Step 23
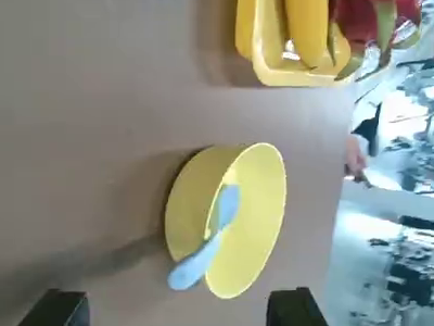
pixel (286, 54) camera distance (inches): 16.3
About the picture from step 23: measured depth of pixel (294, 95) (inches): 18.2
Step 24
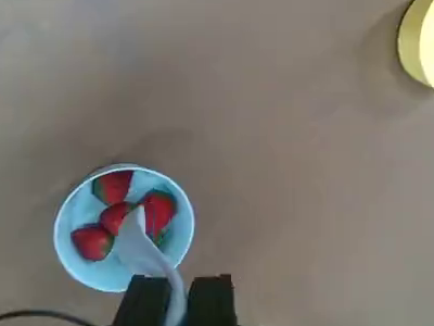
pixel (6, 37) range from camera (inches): 12.9
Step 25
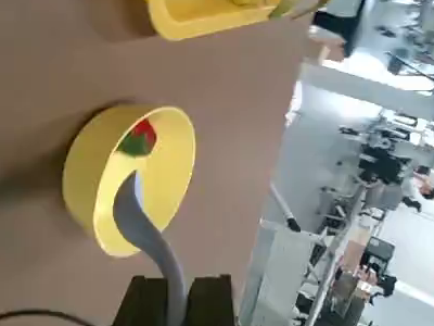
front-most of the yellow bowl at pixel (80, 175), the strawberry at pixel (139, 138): yellow bowl
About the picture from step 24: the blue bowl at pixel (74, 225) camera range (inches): 14.8
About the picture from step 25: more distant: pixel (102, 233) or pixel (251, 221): pixel (251, 221)
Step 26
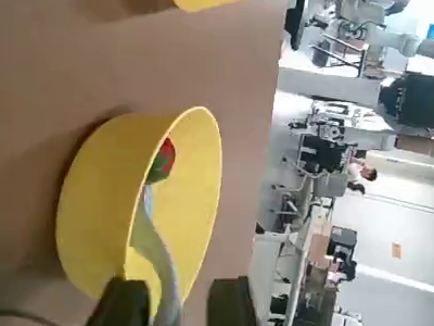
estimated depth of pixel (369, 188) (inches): 287.2
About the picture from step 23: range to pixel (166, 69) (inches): 10.9
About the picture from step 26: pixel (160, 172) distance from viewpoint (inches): 9.0
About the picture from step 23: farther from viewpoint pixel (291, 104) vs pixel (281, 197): pixel (291, 104)
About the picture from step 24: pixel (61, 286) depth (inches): 15.9
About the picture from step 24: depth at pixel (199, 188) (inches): 16.6
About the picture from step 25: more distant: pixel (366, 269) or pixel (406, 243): pixel (406, 243)
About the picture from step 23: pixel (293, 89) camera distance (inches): 17.9
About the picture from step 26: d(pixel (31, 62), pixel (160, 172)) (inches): 3.6
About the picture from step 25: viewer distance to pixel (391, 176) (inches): 215.1
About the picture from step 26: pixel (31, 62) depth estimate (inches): 6.4
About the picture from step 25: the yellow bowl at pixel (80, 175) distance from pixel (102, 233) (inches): 2.3
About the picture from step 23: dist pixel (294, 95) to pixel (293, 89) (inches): 0.3
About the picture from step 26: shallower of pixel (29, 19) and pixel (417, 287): pixel (29, 19)
